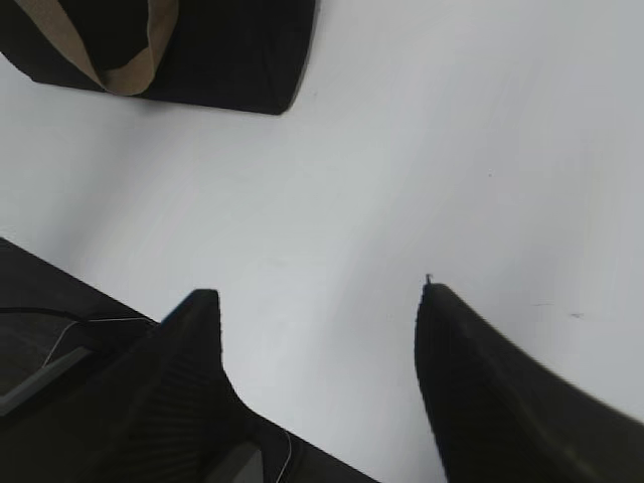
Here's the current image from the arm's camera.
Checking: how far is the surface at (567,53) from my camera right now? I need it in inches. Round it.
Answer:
Approximately 17 inches.
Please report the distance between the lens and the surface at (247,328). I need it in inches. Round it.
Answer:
16 inches or so.
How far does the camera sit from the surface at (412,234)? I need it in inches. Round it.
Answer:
The surface at (412,234) sits about 16 inches away.
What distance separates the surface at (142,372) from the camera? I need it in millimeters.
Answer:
Maybe 81 millimeters.
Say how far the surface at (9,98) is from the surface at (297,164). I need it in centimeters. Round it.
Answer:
Somewhere around 28 centimeters.
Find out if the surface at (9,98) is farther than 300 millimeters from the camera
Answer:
yes
